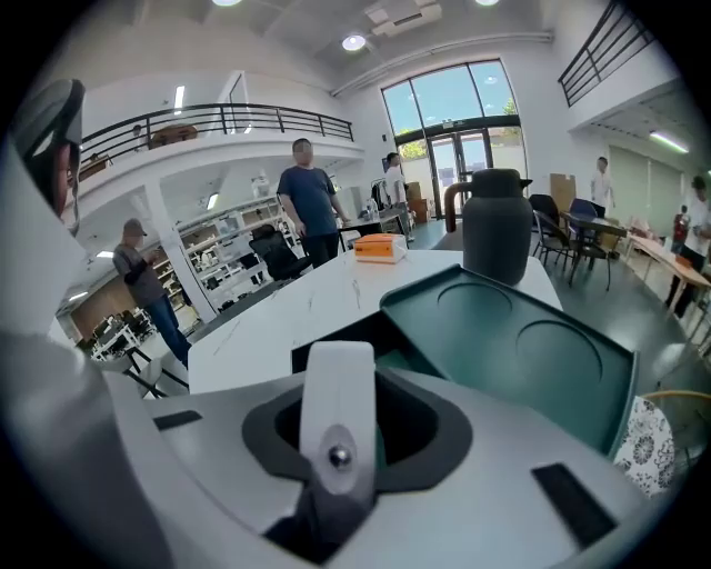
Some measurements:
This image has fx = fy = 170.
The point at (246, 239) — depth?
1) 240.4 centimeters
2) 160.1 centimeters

1

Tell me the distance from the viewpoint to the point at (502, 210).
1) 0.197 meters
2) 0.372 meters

1

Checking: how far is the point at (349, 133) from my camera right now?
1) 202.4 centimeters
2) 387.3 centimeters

2

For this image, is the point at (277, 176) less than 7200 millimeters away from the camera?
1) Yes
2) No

1

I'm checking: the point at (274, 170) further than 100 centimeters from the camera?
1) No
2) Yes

2

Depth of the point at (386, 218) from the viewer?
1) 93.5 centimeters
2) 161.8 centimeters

2

